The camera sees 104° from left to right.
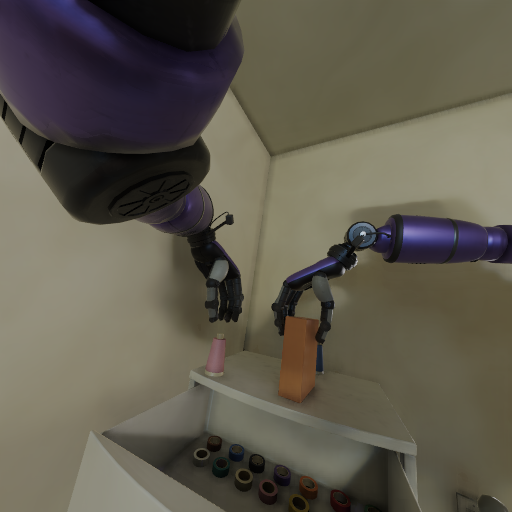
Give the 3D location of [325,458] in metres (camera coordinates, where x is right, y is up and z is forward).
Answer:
(0.176, -0.513, 0.505)

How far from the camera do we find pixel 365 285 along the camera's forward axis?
894mm

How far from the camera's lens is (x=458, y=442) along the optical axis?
0.647m

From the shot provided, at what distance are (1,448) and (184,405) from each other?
33.1 centimetres

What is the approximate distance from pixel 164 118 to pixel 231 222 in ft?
1.473

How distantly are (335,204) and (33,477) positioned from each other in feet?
4.320

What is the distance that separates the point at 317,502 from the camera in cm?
44.5

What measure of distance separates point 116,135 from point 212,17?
6.4cm

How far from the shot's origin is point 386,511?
44.0 centimetres

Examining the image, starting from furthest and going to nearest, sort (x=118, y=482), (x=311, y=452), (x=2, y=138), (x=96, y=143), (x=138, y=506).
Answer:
(x=311, y=452), (x=2, y=138), (x=118, y=482), (x=138, y=506), (x=96, y=143)

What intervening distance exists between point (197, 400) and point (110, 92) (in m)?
0.721

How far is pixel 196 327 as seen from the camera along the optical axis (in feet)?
2.594

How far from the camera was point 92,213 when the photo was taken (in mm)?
141

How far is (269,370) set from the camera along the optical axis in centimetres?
71.0

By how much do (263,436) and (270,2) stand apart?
4.546 feet

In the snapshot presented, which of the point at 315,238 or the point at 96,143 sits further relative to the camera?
the point at 315,238

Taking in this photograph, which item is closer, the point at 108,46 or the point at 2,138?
the point at 108,46

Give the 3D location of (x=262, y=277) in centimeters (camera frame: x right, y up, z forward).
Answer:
(3.8, -12.4, 115.2)

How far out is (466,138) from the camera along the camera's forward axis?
86.5 cm

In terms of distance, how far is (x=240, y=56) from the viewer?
0.336ft

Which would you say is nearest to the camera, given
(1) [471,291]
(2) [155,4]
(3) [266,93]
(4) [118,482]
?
(2) [155,4]

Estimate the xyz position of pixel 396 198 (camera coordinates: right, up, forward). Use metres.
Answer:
(0.657, 0.269, 0.931)

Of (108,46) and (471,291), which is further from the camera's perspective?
(471,291)
